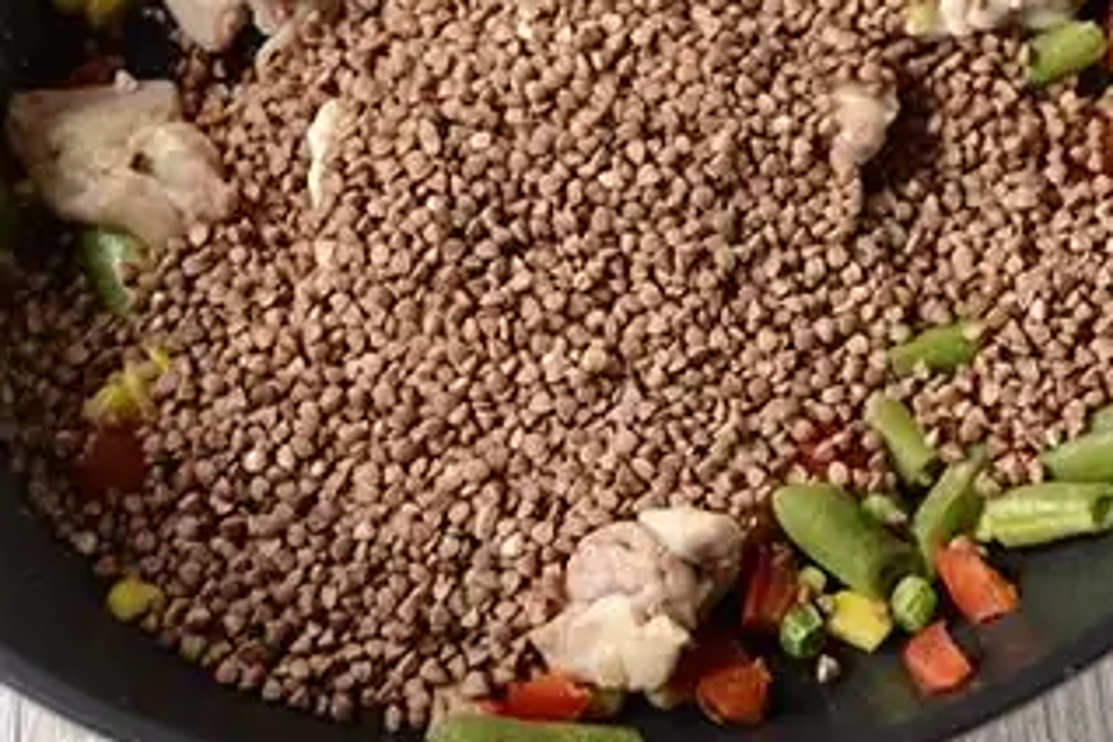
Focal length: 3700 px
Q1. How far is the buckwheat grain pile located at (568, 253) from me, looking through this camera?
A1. roughly 61.9 cm

